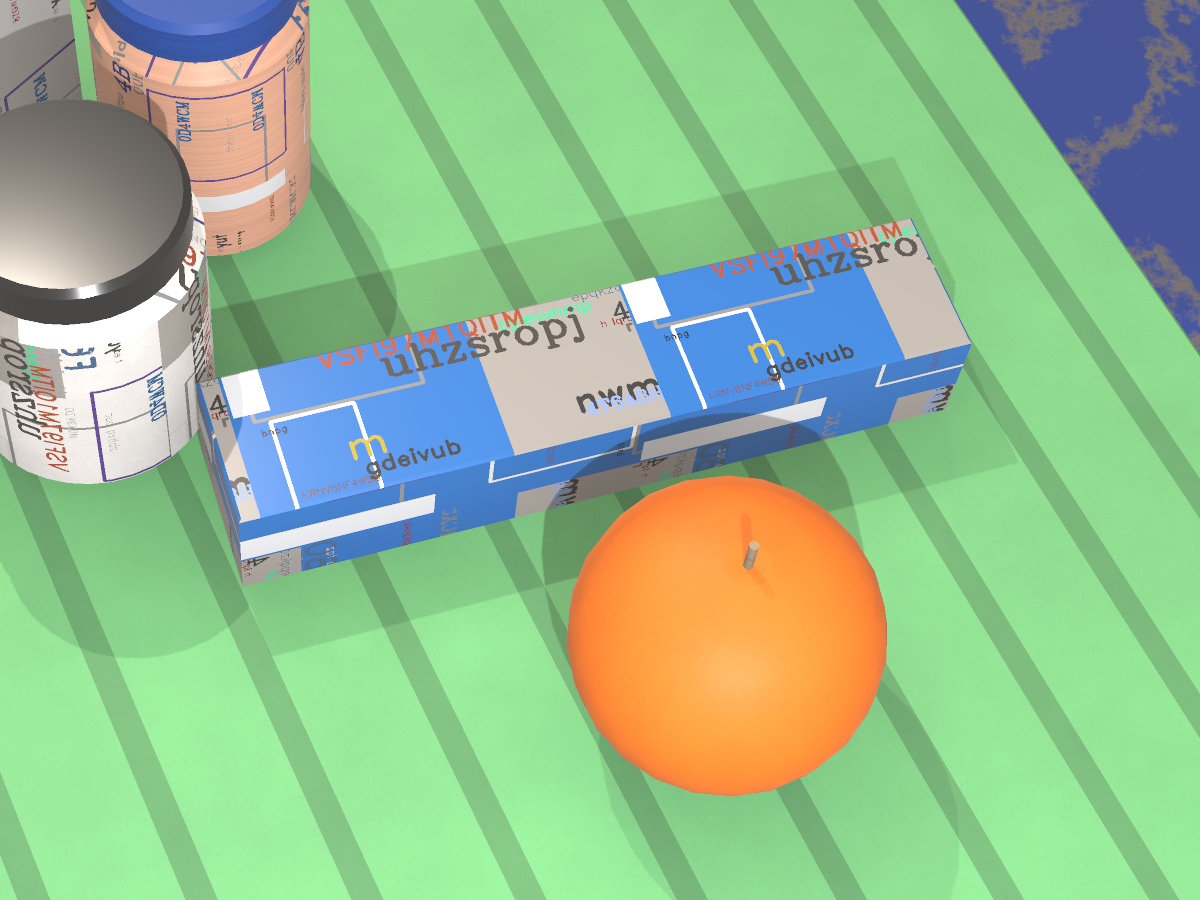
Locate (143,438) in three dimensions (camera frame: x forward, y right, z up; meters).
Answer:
(0.676, -0.124, 0.003)

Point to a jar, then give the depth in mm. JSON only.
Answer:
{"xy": [98, 293], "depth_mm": 616}

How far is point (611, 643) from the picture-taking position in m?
0.617

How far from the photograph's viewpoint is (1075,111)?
1776mm

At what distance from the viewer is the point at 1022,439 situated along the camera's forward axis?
0.730 metres

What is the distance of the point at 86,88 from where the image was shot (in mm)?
764

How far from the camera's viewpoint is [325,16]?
2.583 feet

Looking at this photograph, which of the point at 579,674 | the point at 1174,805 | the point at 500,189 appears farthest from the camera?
the point at 500,189

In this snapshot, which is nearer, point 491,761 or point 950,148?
point 491,761

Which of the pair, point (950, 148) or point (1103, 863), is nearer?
point (1103, 863)

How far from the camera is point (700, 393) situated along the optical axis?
2.243 feet

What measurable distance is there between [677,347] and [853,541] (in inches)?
3.39

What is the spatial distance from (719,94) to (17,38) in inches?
8.66

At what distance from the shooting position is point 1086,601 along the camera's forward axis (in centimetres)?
70.4

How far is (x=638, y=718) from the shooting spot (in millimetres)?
617

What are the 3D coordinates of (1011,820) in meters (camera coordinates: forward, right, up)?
(0.668, 0.110, -0.099)

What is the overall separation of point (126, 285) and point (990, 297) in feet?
0.896

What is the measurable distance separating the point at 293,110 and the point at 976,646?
242 mm
